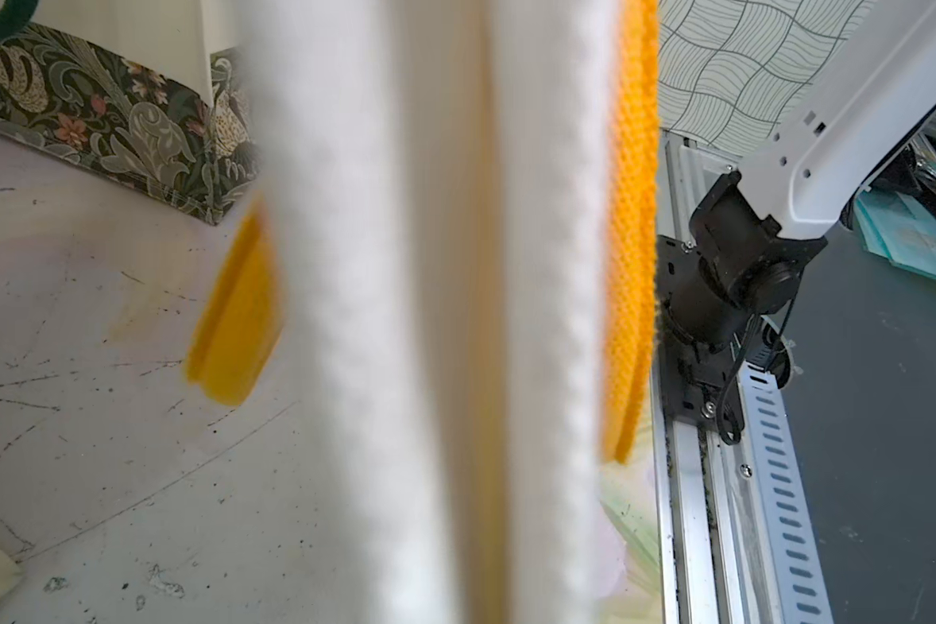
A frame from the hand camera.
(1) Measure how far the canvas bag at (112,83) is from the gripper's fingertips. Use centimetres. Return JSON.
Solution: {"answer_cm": 43.6}
